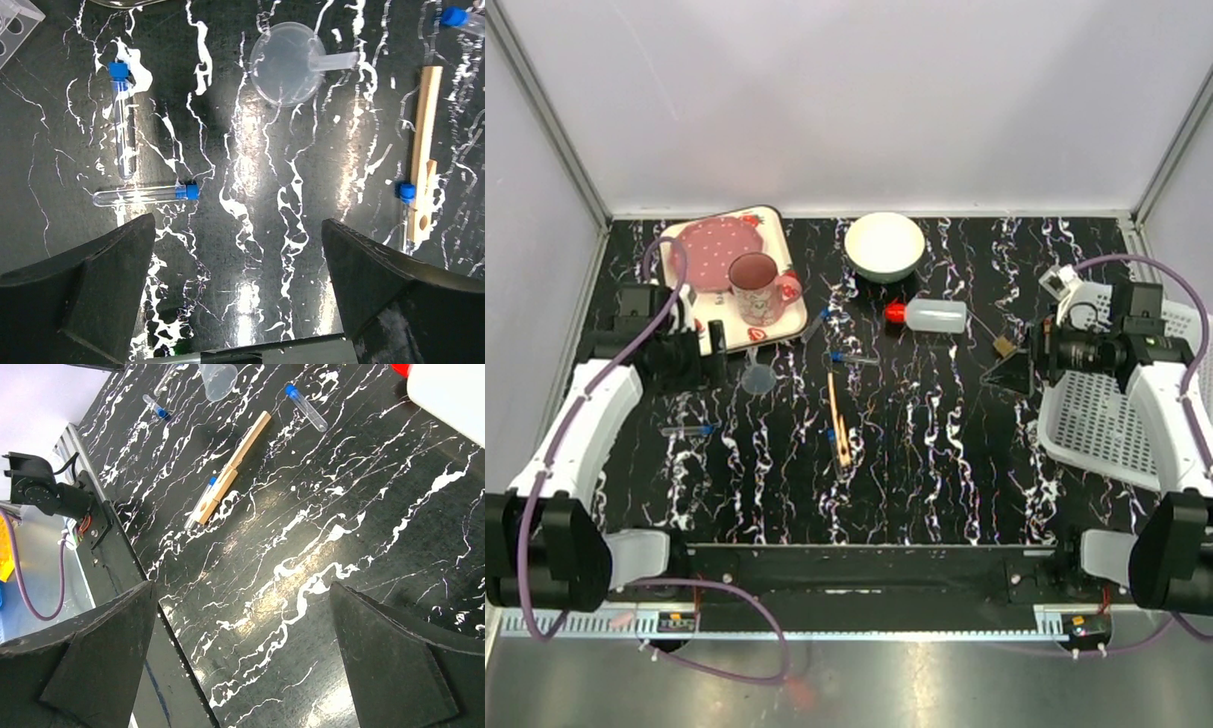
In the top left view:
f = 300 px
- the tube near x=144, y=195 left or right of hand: Left
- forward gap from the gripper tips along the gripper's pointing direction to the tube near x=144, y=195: 7.4 cm
